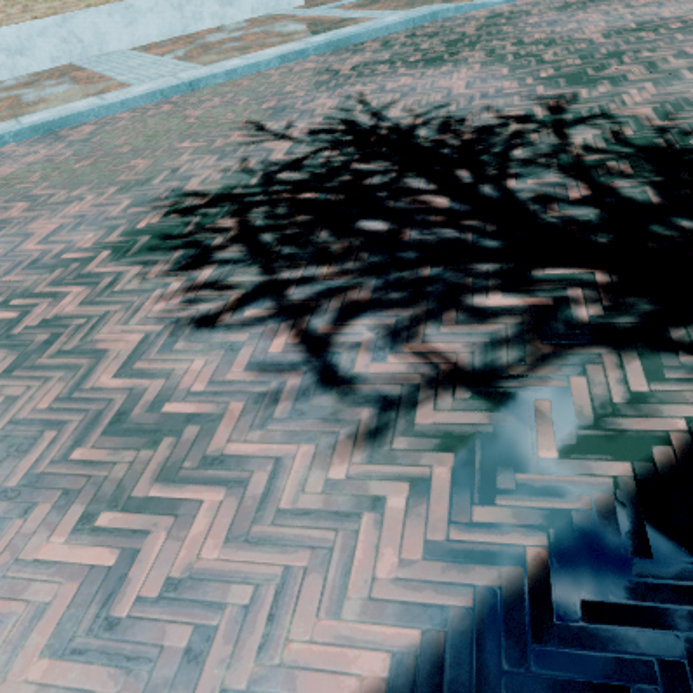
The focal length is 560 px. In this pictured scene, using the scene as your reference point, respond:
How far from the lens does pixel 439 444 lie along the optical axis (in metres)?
2.35

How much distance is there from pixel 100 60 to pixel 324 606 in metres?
14.0

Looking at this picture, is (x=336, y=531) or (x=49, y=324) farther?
(x=49, y=324)

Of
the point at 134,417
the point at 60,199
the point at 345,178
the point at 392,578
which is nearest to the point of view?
the point at 392,578

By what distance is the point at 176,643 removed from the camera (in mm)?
1819

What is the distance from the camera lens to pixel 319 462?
2.38 meters

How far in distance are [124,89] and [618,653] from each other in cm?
1033

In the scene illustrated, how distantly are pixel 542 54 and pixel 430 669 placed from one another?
8093 millimetres

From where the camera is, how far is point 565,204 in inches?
158

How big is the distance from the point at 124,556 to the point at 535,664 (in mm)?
1552

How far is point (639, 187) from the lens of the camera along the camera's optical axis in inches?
159

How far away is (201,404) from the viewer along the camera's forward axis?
284 centimetres

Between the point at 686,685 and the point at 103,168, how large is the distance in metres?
6.96

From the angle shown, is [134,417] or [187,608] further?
[134,417]

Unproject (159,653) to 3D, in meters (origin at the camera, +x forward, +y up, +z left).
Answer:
(1.80, -1.03, 0.62)

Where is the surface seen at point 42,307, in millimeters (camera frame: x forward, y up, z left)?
(4004, 250, 2110)

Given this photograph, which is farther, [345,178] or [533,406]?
[345,178]

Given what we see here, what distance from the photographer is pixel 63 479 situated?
2560mm

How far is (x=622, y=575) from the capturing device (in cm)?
175

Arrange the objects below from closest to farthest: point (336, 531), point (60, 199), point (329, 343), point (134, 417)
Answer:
point (336, 531), point (134, 417), point (329, 343), point (60, 199)

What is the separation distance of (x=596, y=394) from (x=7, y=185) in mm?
6758

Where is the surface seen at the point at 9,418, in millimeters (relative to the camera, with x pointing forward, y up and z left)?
(3010, -400, 1787)

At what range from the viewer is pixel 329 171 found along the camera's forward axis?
17.5 ft
